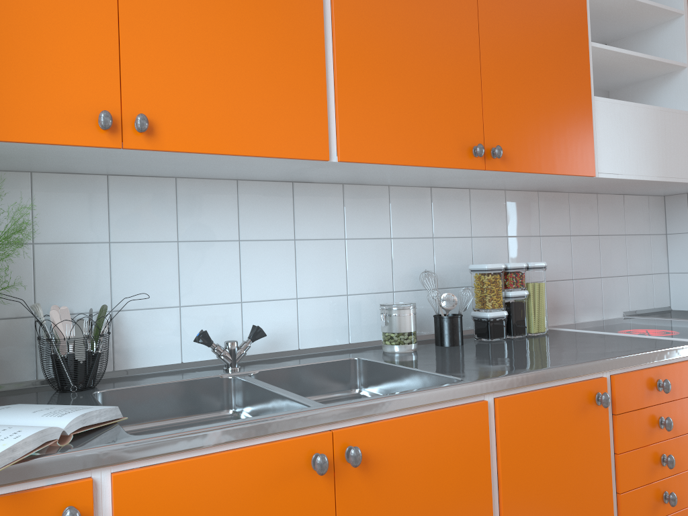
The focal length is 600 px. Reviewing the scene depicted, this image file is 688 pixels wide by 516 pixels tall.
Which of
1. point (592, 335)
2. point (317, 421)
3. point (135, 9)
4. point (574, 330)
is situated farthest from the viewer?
point (574, 330)

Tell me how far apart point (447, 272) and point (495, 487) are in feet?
3.07

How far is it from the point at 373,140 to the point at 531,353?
2.49 ft

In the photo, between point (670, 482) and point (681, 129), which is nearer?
point (670, 482)

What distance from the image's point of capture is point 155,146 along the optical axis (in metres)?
1.33

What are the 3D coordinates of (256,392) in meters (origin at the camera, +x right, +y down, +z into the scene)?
(-0.17, 0.35, 1.46)

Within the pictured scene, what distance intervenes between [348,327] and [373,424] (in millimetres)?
769

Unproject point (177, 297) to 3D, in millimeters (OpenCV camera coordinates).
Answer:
(-423, 133, 1699)

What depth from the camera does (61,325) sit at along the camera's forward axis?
1.50 m

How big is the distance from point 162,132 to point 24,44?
1.04 feet

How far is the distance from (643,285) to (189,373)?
2177 millimetres

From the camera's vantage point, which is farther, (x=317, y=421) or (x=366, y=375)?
(x=366, y=375)

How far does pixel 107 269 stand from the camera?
63.4 inches

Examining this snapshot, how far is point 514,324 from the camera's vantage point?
2057 mm

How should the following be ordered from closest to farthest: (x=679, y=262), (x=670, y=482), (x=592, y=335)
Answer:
1. (x=670, y=482)
2. (x=592, y=335)
3. (x=679, y=262)

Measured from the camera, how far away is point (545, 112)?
196 cm

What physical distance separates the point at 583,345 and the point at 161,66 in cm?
145

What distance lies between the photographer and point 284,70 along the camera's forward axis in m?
1.49

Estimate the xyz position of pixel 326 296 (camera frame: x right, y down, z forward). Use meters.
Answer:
(0.00, 0.15, 1.94)

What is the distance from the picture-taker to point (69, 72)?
125 centimetres

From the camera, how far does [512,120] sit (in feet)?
6.18

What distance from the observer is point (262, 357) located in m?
1.81

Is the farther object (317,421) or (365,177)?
(365,177)
